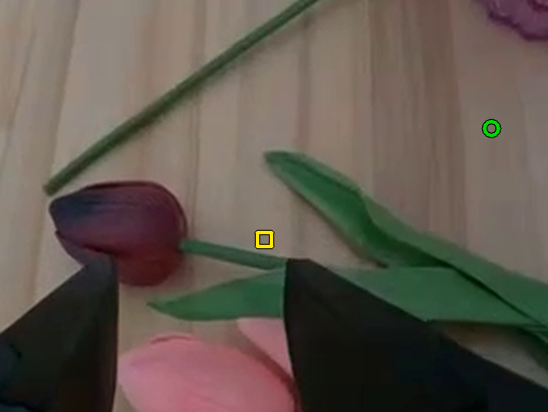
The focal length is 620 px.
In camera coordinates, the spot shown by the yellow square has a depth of 0.210 m.
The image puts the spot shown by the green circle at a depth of 0.216 m.
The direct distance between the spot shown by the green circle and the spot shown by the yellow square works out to 0.081 m.
